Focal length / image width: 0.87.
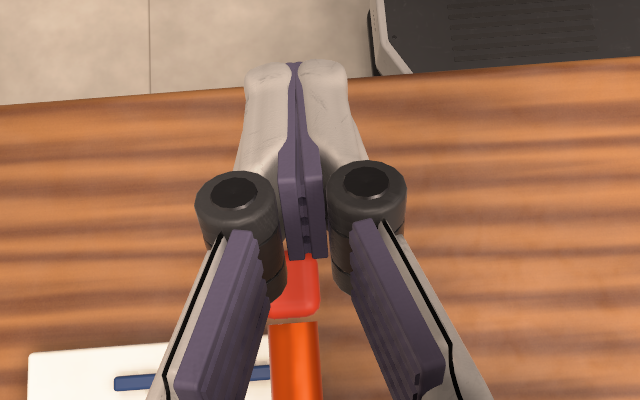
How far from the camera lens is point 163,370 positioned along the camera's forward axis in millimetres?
78

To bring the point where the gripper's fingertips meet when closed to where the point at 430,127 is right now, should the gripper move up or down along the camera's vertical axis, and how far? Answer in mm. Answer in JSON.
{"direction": "up", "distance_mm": 52}

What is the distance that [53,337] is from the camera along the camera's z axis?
1.599 feet

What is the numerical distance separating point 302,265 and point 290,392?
0.156 feet

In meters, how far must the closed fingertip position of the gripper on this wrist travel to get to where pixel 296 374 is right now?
0.110

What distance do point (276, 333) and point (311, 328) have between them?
0.014 metres

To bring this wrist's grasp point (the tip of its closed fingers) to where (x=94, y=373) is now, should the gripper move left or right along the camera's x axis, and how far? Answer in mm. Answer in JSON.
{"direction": "left", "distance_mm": 182}

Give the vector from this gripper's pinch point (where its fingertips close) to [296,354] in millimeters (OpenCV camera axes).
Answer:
(-4, 74, 76)

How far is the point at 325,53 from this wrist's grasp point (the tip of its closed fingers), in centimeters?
125.8

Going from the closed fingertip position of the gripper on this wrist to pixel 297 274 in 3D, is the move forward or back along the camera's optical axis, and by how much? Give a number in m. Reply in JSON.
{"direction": "forward", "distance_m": 0.073}

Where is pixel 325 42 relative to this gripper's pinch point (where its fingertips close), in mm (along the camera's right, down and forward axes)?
(18, -366, 1217)

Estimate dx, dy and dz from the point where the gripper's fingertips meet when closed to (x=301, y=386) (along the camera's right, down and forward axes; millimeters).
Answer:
(-2, 86, 73)

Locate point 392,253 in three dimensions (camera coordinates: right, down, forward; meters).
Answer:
(0.012, 0.009, 0.091)

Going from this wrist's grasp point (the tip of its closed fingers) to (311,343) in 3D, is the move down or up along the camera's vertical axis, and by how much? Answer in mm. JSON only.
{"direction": "down", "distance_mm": 71}

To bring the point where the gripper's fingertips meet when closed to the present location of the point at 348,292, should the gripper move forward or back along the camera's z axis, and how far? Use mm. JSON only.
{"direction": "back", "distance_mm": 21}

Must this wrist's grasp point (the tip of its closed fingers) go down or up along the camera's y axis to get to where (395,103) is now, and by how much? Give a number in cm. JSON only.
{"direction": "up", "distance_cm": 7.5}

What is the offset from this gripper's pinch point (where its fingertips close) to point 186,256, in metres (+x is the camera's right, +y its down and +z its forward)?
(-0.115, 0.067, 0.364)

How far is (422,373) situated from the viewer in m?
0.077

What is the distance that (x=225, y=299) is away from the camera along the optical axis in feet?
0.283
